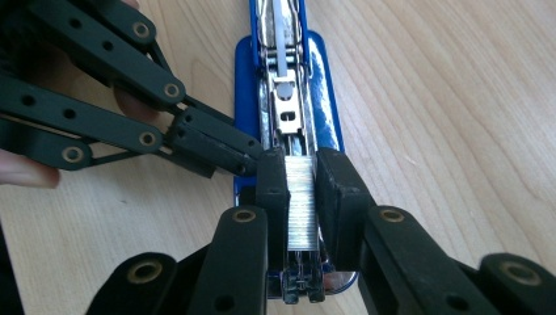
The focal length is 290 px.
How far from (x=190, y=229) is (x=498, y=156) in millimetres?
164

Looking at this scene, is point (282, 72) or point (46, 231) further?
point (46, 231)

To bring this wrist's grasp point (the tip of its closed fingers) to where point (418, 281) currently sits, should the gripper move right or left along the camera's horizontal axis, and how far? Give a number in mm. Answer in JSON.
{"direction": "right", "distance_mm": 16}

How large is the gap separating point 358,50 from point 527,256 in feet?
0.443

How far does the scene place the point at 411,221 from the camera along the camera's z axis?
0.068m

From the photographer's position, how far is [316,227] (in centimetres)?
9.3

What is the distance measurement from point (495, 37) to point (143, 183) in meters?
0.211

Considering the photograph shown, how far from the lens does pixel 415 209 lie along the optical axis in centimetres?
14.4

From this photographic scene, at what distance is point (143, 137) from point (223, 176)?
2.26 inches

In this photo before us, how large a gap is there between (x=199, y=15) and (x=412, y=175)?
150 mm

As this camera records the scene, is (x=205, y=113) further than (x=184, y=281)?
Yes

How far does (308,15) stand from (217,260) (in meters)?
0.154

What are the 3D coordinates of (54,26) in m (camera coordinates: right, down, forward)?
(-0.067, -0.039, 0.084)

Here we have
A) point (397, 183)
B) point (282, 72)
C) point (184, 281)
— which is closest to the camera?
point (184, 281)

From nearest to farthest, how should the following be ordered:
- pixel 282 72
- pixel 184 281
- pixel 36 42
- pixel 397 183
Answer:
1. pixel 184 281
2. pixel 36 42
3. pixel 282 72
4. pixel 397 183

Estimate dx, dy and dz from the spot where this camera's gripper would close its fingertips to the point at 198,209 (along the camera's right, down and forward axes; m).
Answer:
(-0.049, 0.020, 0.035)

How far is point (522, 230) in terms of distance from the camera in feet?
0.461

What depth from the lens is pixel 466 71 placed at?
15.7cm

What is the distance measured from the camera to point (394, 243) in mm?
60

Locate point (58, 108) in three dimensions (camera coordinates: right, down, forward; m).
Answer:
(-0.066, -0.015, 0.085)

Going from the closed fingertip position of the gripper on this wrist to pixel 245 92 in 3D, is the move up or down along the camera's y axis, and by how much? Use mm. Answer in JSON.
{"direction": "up", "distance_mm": 40}

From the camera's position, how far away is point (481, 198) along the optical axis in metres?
0.144

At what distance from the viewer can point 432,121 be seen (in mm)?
152

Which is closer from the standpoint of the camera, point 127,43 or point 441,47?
point 127,43

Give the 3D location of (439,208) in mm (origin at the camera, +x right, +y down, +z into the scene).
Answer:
(82, 26, 144)

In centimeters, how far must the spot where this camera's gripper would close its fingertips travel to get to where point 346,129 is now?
5.4

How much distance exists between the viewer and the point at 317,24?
0.165 m
